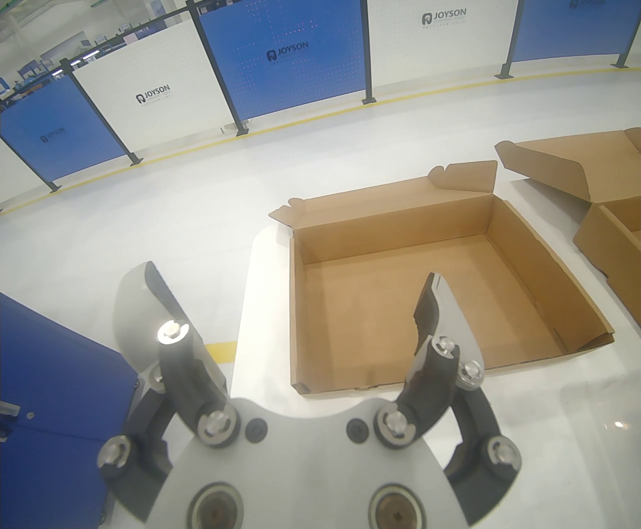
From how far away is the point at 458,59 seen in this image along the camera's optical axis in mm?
2358

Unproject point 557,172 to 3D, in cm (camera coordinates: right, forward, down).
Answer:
(39.8, 35.6, -14.7)

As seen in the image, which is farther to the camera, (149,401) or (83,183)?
(83,183)

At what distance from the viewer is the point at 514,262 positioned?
32.6cm

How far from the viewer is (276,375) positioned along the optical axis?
0.997ft

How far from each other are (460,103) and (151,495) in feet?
10.213

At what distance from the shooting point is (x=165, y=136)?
9.516ft

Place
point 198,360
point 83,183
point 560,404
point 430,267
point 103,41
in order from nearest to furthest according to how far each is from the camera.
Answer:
point 198,360 < point 560,404 < point 430,267 < point 103,41 < point 83,183

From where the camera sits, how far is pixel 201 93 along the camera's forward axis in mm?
2559

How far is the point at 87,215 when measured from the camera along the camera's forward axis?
2.440m

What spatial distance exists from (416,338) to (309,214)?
1.044 ft

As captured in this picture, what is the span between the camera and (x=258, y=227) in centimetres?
171.8

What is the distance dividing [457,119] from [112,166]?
4.141 m

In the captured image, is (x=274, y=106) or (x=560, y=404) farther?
(x=274, y=106)

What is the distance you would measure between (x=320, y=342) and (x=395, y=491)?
0.277 meters

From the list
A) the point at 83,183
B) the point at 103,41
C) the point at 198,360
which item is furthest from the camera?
the point at 83,183

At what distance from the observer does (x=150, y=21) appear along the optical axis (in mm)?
2045

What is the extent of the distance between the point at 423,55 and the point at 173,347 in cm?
336.9

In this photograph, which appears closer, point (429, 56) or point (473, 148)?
point (473, 148)

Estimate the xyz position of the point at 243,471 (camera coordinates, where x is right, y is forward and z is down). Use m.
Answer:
(-0.015, 0.051, 0.046)

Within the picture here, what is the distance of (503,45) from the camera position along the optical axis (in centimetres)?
220.1

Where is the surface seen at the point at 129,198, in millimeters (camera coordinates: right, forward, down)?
(-1917, 2455, -695)

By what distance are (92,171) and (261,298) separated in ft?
13.990
